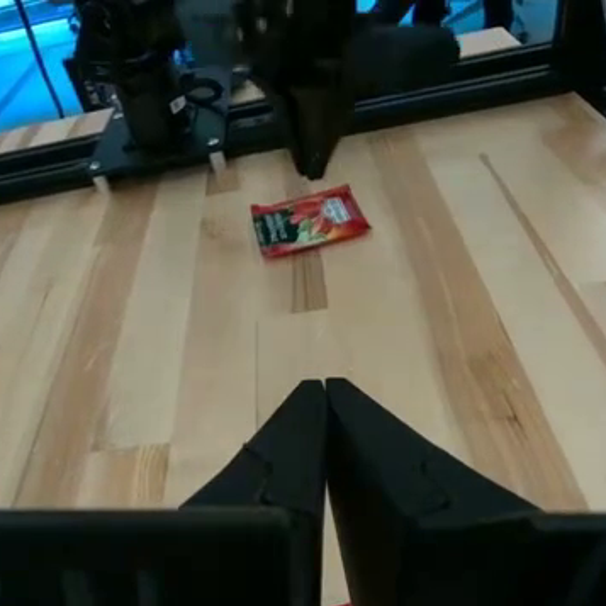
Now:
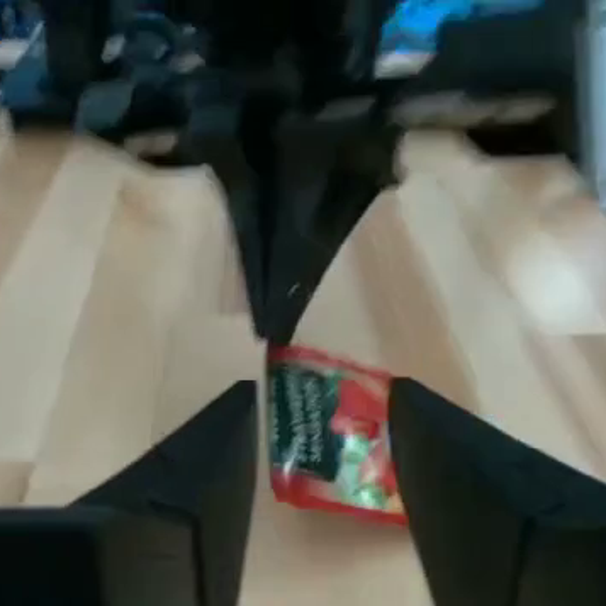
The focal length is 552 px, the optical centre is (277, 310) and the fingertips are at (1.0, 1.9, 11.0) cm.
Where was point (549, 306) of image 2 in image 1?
[585, 257]
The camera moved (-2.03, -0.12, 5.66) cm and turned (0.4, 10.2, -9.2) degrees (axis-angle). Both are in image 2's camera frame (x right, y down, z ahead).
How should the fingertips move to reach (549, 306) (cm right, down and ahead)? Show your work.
Match in image 1: (585, 257)
Lens distortion: small
With the camera's turn undone = (585, 257) rotated by (-0.4, -10.2, 9.2) degrees = (471, 303)
Disparity in x = 471 - 549 = -78 px
Pixels from centre = 471 - 277 = 194 px
Depth = (focal length * move right - pixels from centre * move ahead) / disparity = (552 * (-2.03) - 194 * 5.66) / (-78) = (-1120.56 - 1098.04) / (-78) = -2218.6 / (-78) = 28.4 cm
Right of the camera ~ 14.2 cm
Down from the camera ~ -0.2 cm
From the fingertips = (right, down, depth) - fingertips = (14.2, -0.2, 28.4) - (1.0, 1.9, 11.0) = (13.2, -2.1, 17.4) cm
Would closing now pinch that exact spot? no
